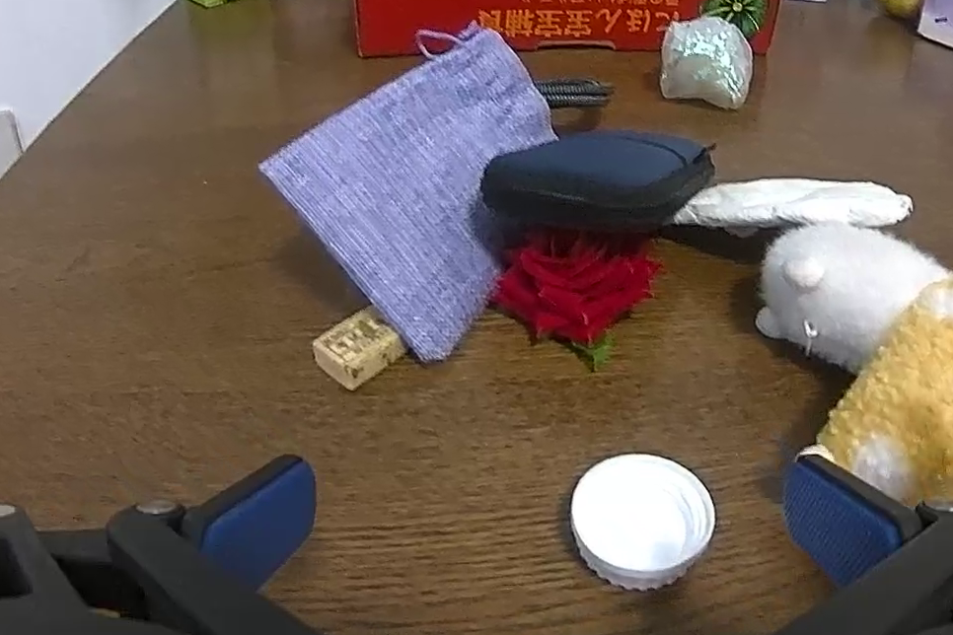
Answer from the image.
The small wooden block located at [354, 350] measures 3 cm across.
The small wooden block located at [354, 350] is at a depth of 25 cm.
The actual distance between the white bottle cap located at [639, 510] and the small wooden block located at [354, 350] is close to 12 cm.
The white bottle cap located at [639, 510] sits 20 cm from the camera.
